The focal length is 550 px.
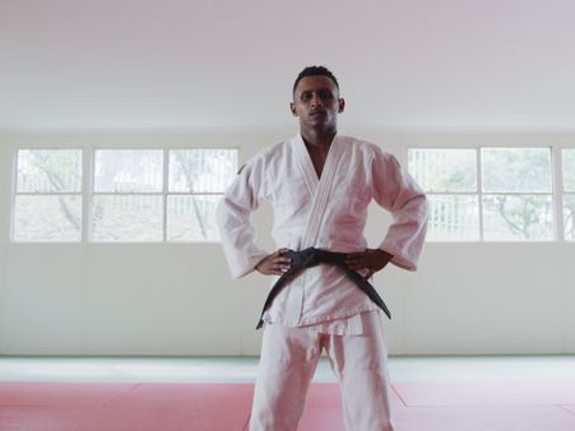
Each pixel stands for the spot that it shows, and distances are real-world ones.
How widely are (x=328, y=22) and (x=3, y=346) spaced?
5.69 meters

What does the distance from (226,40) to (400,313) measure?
3.97 m

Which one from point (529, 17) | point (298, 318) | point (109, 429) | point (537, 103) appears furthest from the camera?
point (537, 103)

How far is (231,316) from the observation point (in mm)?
6786

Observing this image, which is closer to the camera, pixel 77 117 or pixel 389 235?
pixel 389 235

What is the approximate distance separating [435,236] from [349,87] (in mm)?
2486

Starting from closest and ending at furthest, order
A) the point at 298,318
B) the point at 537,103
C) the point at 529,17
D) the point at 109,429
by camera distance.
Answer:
the point at 298,318
the point at 109,429
the point at 529,17
the point at 537,103

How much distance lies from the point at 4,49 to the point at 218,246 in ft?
10.8

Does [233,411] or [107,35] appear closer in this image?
[233,411]

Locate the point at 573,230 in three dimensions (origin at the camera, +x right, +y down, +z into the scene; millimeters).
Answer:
(3660, 188, 6811)

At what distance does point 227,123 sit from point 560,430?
500 cm

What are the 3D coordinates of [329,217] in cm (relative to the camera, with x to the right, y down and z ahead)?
(12, 1, 159)

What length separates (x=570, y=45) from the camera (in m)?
4.25

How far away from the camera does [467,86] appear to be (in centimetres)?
528

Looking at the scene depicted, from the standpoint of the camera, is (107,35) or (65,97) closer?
(107,35)

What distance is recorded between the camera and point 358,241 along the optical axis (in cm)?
162

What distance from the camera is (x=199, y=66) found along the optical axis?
4.87m

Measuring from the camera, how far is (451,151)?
696 centimetres

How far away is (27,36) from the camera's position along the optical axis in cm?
425

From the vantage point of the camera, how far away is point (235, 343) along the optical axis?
6.75 m

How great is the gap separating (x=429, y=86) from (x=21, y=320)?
18.3 feet

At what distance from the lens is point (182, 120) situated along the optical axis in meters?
6.66

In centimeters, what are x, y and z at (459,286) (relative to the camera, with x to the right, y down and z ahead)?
(215, 88, 670)
